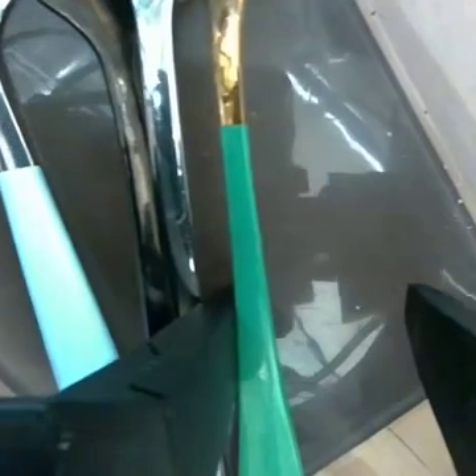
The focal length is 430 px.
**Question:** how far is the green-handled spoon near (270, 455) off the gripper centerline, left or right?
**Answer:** Just about 1.6 centimetres left.

